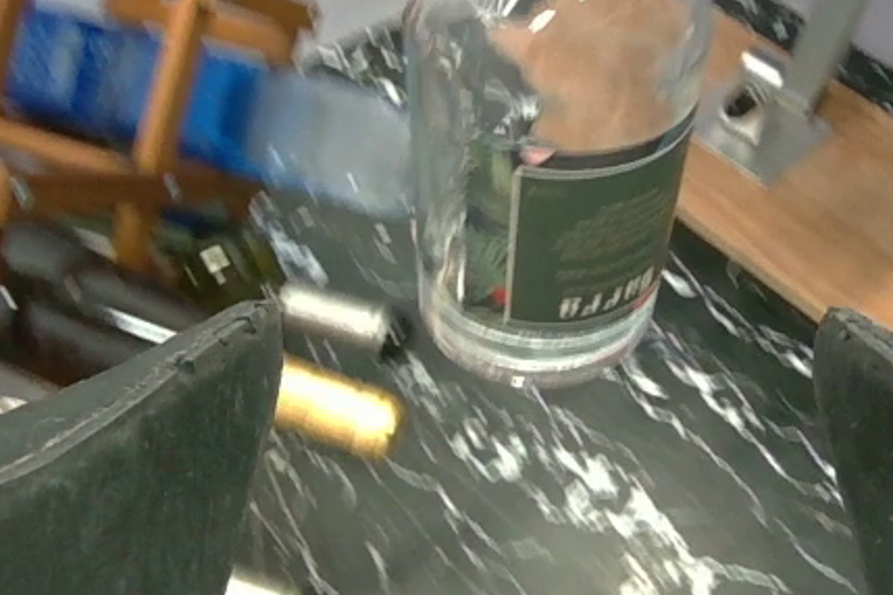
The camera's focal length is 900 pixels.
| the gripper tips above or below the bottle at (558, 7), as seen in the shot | below |
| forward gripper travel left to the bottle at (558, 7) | 85 millimetres |
